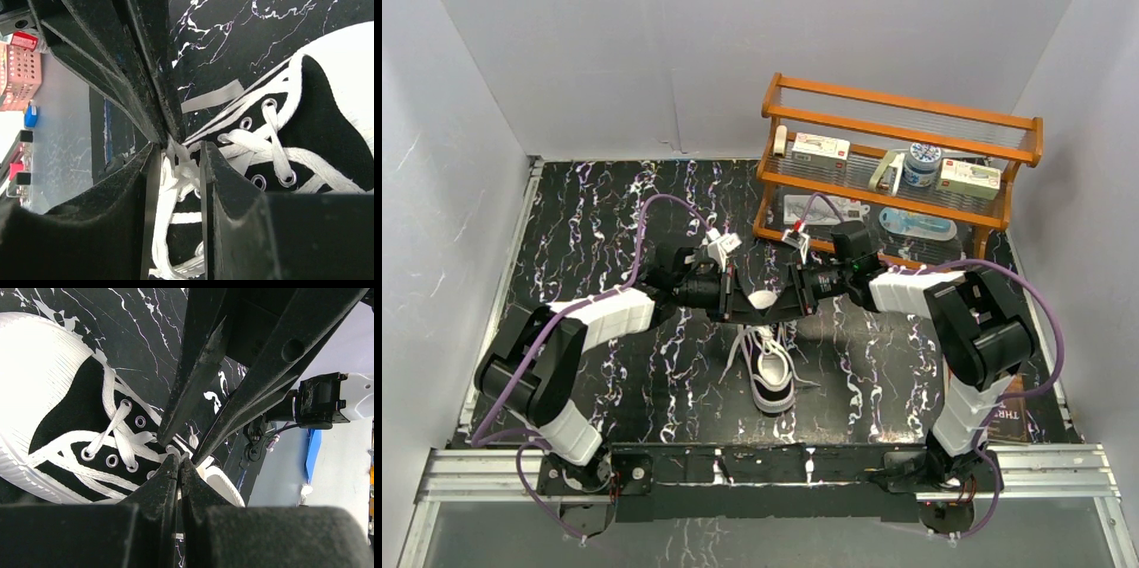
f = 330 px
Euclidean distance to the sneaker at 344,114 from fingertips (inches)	3.0
